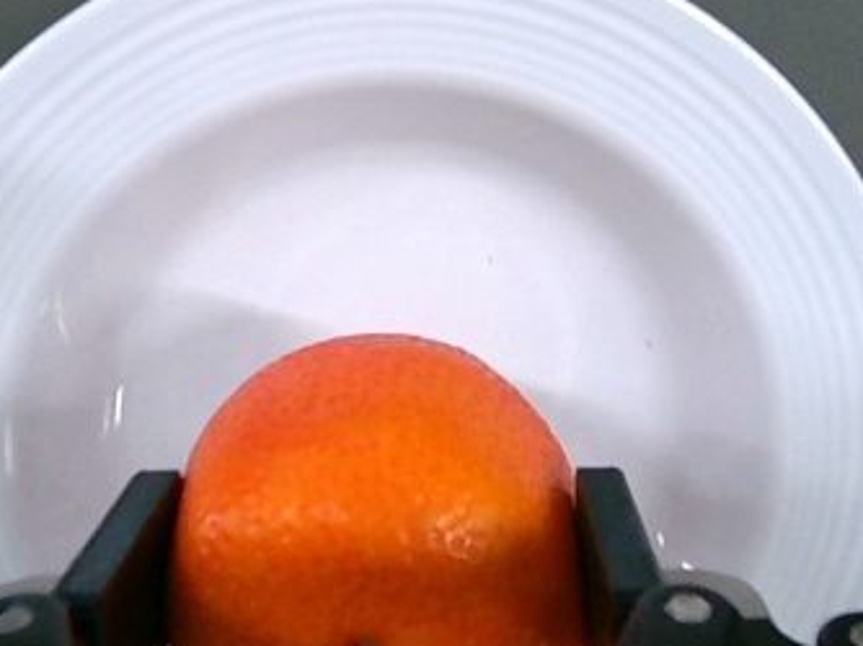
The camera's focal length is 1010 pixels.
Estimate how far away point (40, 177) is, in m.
0.195
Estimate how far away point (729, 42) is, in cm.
19.4
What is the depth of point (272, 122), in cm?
20.2
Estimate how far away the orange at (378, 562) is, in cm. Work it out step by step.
Real size ≈ 5.6 cm
Edges: (174, 562), (577, 562)
Size in the image = 577 - 174 = 403 px
Distance = focal length · real size / size in the image = 1010 · 5.6 / 403 = 14.0 cm
